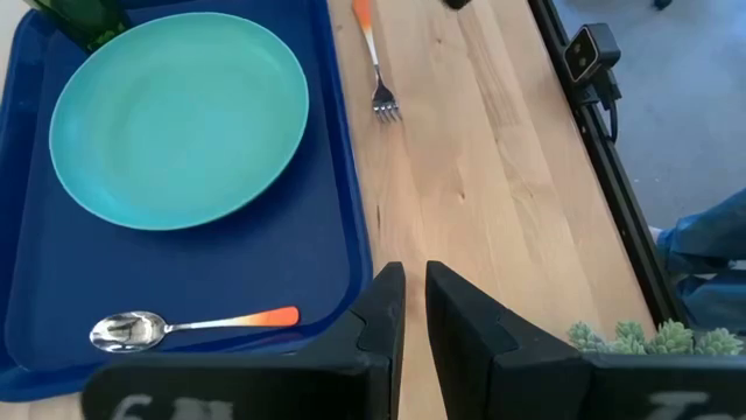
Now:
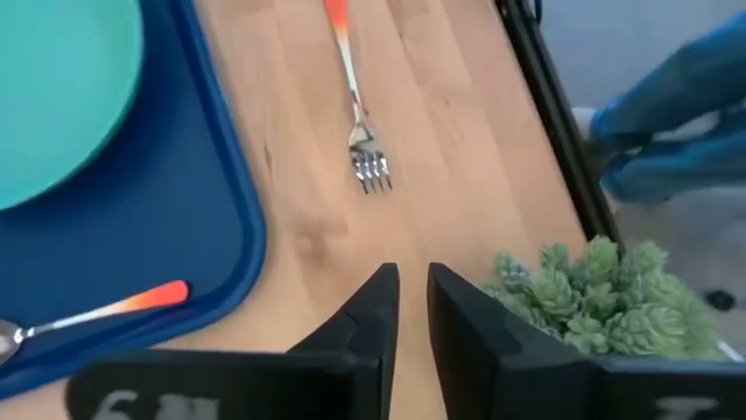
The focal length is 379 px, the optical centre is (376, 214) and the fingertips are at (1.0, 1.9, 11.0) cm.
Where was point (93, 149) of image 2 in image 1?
[257, 193]
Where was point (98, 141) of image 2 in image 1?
[263, 187]
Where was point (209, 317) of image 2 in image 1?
[308, 341]
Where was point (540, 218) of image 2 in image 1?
[611, 305]
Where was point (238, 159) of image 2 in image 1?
[357, 215]
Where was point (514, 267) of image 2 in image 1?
[591, 338]
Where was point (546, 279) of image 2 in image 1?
[624, 344]
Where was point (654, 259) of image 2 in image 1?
[729, 344]
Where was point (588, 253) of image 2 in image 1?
[662, 332]
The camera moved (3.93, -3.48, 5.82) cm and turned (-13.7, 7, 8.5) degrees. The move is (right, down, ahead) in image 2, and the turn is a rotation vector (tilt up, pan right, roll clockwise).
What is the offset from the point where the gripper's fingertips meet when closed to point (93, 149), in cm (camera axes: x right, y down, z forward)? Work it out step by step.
Same point in image 1: (257, 193)
Lens distortion: small
Without the rotation = (257, 193) rotated by (13.7, -7, -8.5) degrees = (189, 119)
Parallax in x = 189 − 93 = 96 px
Pixels from centre = 189 − 376 = -187 px
Depth = (focal length × move right − pixels from centre × move ahead) / parallax = (379 × 3.93 − (-187) × 5.82) / 96 = (1489.47 − (-1088.34)) / 96 = 2577.81 / 96 = 26.9 cm
Right of the camera ≈ -20.3 cm
Down from the camera ≈ -4.6 cm
From the fingertips = (right, down, depth) − fingertips = (-20.3, -4.6, 26.9) − (1.0, 1.9, 11.0) = (-21.3, -6.5, 15.9) cm
Between the fingers? no
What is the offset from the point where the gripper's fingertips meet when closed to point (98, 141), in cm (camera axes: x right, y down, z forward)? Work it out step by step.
Same point in image 1: (263, 187)
Lens distortion: small
Without the rotation = (263, 187) rotated by (13.7, -7, -8.5) degrees = (194, 112)
Parallax in x = 194 − 98 = 96 px
Pixels from centre = 194 − 376 = -182 px
Depth = (focal length × move right − pixels from centre × move ahead) / parallax = (379 × 3.93 − (-182) × 5.82) / 96 = (1489.47 − (-1059.24)) / 96 = 2548.71 / 96 = 26.5 cm
Right of the camera ≈ -19.7 cm
Down from the camera ≈ -5.2 cm
From the fingertips = (right, down, depth) − fingertips = (-19.7, -5.2, 26.5) − (1.0, 1.9, 11.0) = (-20.7, -7.1, 15.5) cm
Between the fingers? no
